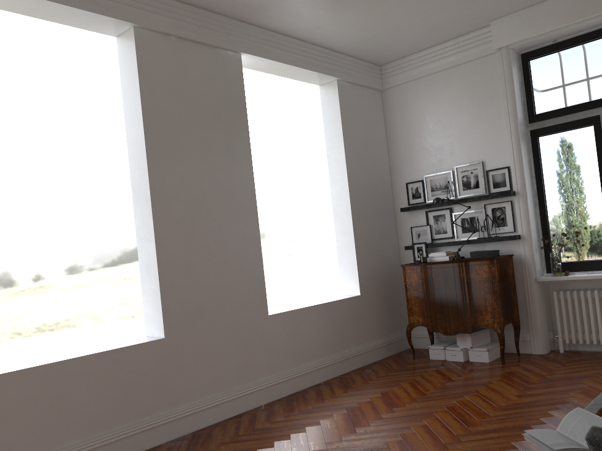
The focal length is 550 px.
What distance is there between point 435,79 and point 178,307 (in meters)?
4.57

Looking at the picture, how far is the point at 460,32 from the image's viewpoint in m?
6.83

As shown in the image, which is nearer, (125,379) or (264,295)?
(125,379)

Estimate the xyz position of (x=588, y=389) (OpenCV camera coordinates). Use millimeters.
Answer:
(2571, 1472, 4864)

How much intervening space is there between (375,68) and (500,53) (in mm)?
1712

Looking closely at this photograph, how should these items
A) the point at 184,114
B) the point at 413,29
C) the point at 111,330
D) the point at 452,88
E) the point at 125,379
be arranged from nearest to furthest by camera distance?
the point at 125,379 → the point at 184,114 → the point at 413,29 → the point at 452,88 → the point at 111,330

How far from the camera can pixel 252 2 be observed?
542 cm

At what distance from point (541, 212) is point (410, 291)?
1842 mm

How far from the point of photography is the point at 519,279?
21.6 ft

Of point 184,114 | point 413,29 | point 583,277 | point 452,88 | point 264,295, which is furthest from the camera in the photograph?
point 452,88

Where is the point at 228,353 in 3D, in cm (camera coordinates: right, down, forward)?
(-70, 124, 525)

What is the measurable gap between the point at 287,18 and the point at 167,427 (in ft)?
14.0

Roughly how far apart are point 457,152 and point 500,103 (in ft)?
2.54

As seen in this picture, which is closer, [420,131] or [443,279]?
[443,279]

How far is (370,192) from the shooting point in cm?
732

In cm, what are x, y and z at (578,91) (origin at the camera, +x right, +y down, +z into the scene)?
(319, -154, 635)

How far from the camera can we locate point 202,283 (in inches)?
201

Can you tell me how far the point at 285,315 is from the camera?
587 cm

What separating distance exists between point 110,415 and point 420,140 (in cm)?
515

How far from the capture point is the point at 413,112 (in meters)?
7.46

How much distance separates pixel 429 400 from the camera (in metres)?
5.04

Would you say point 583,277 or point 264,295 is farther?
point 583,277

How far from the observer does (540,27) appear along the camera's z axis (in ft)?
20.3
